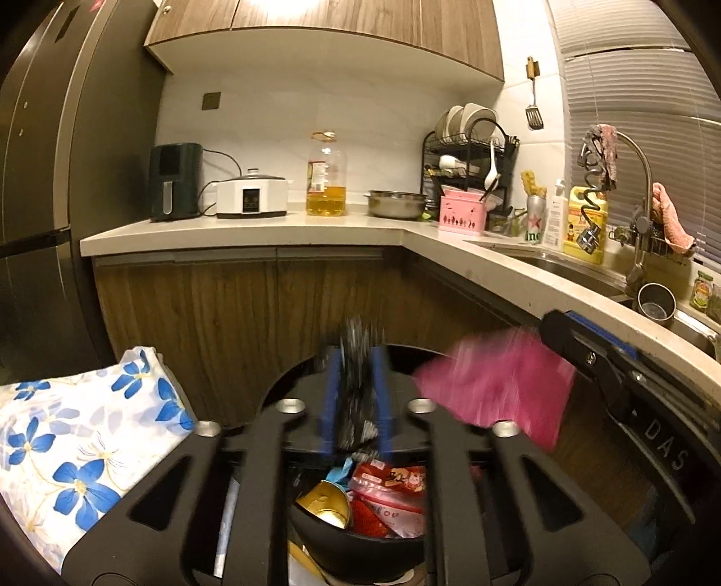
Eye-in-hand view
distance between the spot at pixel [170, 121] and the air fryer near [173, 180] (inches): 16.8
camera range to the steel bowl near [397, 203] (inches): 41.0
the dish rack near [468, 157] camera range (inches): 35.5
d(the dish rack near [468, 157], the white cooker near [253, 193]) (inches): 31.2
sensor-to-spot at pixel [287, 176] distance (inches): 43.9
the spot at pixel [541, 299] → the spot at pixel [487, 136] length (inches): 36.8
